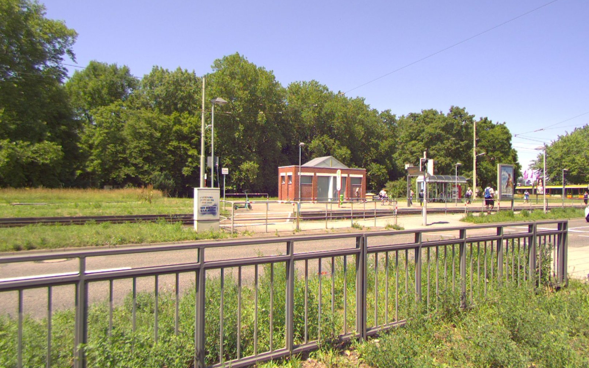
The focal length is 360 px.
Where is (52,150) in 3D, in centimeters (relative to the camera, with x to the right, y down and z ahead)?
(-2497, -332, 3690)

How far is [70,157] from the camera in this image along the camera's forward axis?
43.1 m

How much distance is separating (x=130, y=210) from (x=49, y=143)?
25.7m

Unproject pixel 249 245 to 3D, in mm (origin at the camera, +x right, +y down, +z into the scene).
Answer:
(-1247, 1635, 10031)

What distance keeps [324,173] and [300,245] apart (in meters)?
24.7

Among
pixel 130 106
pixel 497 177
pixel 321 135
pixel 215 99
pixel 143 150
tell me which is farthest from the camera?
pixel 321 135

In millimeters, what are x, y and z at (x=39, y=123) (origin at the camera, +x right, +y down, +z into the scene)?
(-27295, -6264, 38265)

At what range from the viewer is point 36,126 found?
37803 millimetres

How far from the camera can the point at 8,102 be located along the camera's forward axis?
3668 cm

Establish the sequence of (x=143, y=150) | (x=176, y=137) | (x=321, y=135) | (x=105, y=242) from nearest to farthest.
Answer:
(x=105, y=242)
(x=143, y=150)
(x=176, y=137)
(x=321, y=135)

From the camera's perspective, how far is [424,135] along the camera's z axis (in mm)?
60953

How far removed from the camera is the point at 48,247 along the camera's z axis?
341 inches

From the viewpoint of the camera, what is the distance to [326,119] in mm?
71768

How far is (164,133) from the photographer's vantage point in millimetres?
50588

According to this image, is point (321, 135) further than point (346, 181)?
Yes

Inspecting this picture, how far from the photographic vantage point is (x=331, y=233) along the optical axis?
43.0ft

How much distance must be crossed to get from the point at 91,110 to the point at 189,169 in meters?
23.6

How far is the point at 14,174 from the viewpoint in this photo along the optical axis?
34.8 metres

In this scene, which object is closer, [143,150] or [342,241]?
[342,241]

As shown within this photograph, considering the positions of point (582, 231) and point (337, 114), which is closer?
point (582, 231)

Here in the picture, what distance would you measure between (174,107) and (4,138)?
2983 centimetres

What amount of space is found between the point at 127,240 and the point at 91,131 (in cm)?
5904

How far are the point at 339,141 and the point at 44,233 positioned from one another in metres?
63.9
